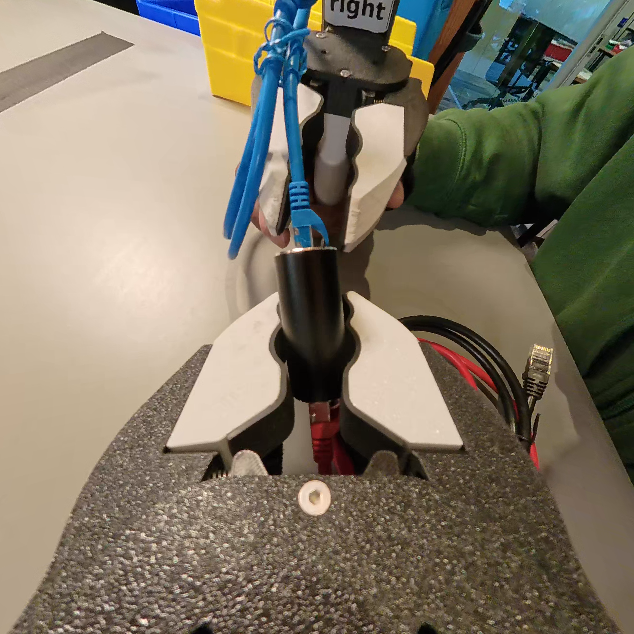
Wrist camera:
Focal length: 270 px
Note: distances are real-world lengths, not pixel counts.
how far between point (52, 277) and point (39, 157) 14.0 cm
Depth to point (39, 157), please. 23.1 cm
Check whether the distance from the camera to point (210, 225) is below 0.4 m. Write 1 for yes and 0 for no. 1
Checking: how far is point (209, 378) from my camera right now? 7.9 cm
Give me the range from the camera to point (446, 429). 6.6 cm
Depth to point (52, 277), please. 17.6 cm
